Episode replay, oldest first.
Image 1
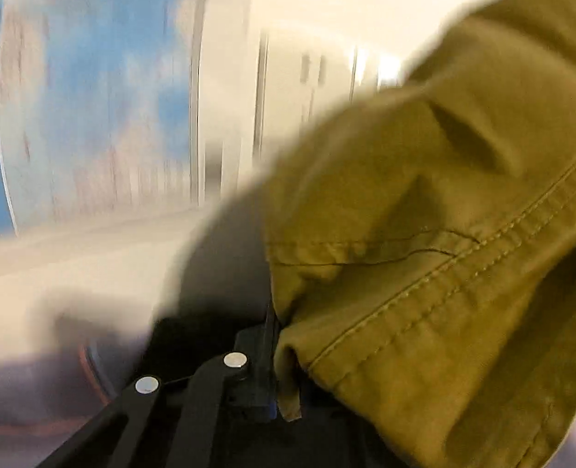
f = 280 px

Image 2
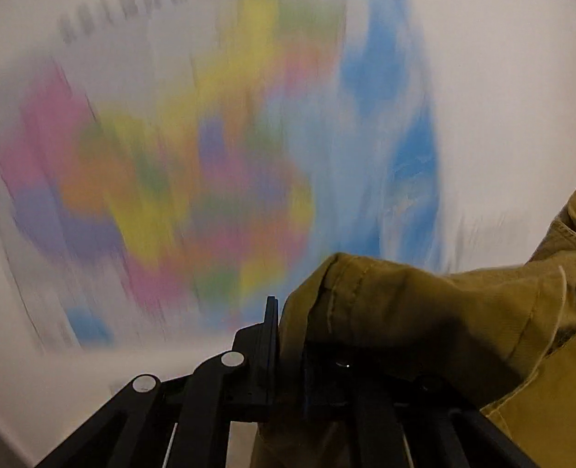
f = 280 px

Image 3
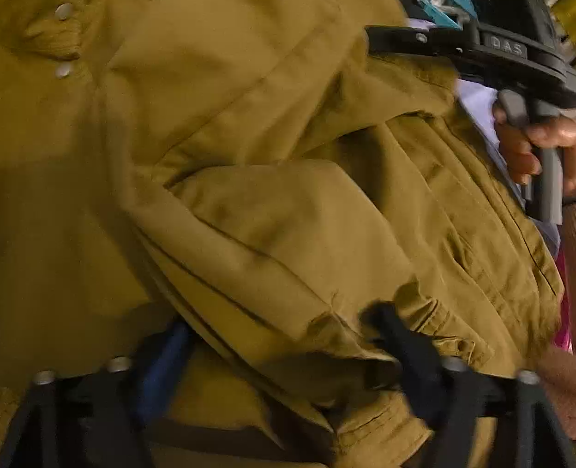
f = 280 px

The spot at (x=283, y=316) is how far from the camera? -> 89 millimeters
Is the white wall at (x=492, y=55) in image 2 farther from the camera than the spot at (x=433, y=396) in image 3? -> Yes
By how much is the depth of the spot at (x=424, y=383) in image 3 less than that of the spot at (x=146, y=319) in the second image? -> 396 millimeters
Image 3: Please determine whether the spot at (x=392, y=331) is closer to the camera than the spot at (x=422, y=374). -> No
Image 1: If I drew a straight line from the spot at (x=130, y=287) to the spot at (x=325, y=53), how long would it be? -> 245 millimeters
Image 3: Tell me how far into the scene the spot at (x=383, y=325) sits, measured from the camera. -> 95 millimeters
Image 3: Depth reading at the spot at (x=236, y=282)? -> 87 millimeters
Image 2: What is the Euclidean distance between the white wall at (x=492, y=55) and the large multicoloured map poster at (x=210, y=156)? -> 625 millimeters
